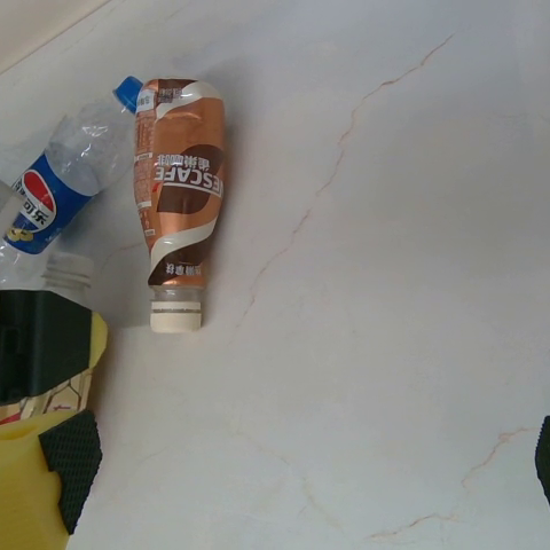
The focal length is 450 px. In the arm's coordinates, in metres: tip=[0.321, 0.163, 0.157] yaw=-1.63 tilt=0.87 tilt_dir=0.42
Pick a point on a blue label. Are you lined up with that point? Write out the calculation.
Blue label: pixel (53, 203)
Where the gripper would land if lowered straight down: (459, 418)
Offset right in the image ≈ -0.296 m
Offset up in the image ≈ 0.159 m
Image right, in the arm's axes = (cos(yaw), sin(yaw)) = (cos(-1.63), sin(-1.63)) = (-0.059, -0.998)
Image up, in the arm's axes = (-sin(yaw), cos(yaw)) = (0.998, -0.059)
Move = offset right × image right + offset up × image up = -0.296 × (-0.059, -0.998) + 0.159 × (0.998, -0.059) = (0.176, 0.286) m
New position = tip + move = (0.321, 0.163) + (0.176, 0.286) = (0.497, 0.449) m
Distance to move = √(0.176² + 0.286²) = 0.336 m
Lined up (within 0.02 m)? 0.336 ≥ 0.02, so no
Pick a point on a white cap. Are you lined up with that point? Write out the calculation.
White cap: pixel (172, 317)
Where the gripper would land if lowered straight down: (459, 418)
Offset right in the image ≈ -0.166 m
Offset up in the image ≈ 0.058 m
Image right, in the arm's axes = (cos(yaw), sin(yaw)) = (cos(-1.63), sin(-1.63)) = (-0.059, -0.998)
Image up, in the arm's axes = (-sin(yaw), cos(yaw)) = (0.998, -0.059)
Move = offset right × image right + offset up × image up = -0.166 × (-0.059, -0.998) + 0.058 × (0.998, -0.059) = (0.068, 0.162) m
New position = tip + move = (0.321, 0.163) + (0.068, 0.162) = (0.389, 0.325) m
Distance to move = √(0.068² + 0.162²) = 0.176 m
Lined up (within 0.02 m)? 0.176 ≥ 0.02, so no
